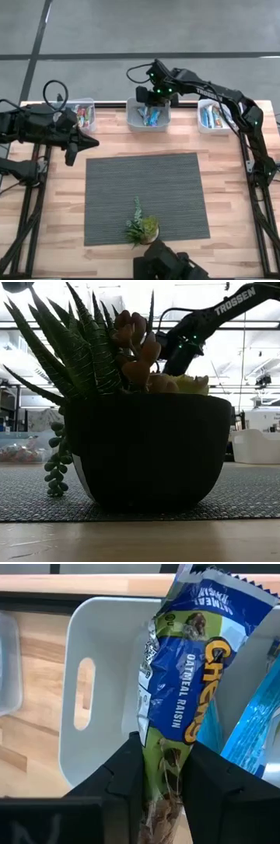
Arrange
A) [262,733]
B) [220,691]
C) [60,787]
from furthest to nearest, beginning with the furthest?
[60,787] > [220,691] > [262,733]

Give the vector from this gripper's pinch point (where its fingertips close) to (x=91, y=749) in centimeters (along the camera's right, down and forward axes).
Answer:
(-5.2, 2.1, 10.7)

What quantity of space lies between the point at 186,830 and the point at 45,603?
0.903 feet

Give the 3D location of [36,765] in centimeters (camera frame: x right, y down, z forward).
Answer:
(-13.5, 8.1, 33.1)

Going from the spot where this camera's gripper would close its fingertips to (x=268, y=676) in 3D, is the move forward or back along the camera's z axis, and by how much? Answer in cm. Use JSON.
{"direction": "forward", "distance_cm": 5.8}

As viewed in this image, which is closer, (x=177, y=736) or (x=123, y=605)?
(x=177, y=736)

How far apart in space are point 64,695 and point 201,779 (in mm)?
135

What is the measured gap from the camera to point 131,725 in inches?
9.84

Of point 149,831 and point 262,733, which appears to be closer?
point 149,831

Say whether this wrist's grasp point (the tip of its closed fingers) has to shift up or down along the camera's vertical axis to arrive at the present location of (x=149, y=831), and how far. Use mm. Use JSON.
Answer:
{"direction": "down", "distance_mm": 24}

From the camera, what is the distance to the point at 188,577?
2.67 inches

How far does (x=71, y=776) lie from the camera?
0.639 ft

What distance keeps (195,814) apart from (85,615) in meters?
0.14

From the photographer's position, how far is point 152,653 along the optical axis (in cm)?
7.4

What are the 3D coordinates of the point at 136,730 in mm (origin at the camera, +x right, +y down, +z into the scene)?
(-3, 25, 248)

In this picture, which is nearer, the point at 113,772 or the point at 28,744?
the point at 113,772

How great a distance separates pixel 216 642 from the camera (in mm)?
68

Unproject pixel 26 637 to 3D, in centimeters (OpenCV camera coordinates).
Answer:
(-14.0, -8.2, 31.0)

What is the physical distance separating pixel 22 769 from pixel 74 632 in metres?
0.25

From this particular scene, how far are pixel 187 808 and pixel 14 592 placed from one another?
0.31 m

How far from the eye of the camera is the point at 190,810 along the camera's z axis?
3.40 inches

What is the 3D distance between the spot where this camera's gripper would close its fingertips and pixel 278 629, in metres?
0.11

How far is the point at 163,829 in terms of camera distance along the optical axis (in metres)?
0.08

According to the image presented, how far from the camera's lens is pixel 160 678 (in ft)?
0.24

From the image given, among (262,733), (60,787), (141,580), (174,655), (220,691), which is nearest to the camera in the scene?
(174,655)

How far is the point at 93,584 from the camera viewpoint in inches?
9.80

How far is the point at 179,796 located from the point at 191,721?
27 mm
